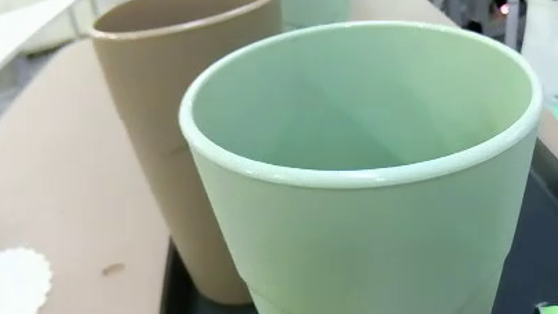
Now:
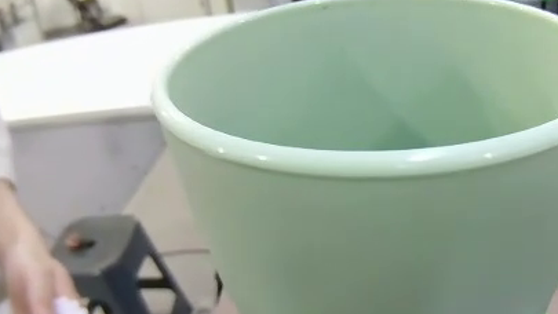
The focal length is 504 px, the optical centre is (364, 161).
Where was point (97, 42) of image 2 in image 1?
out of view
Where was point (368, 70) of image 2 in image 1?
moved
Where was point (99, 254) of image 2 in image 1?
out of view
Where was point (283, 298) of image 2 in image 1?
on the gripper
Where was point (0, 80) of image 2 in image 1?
out of view
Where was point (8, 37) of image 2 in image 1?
out of view
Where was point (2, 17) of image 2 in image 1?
out of view
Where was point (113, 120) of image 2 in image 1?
out of view
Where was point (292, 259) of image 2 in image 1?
on the gripper
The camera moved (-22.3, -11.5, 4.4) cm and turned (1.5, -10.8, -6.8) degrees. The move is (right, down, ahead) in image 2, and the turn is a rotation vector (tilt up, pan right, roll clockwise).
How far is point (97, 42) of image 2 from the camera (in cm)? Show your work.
Same point in image 1: out of view, so can't triangulate
Depth by eye ≈ 122.2 cm
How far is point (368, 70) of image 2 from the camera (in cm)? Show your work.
Same point in image 1: it moved, so can't triangulate
Depth by eye ≈ 12.0 cm
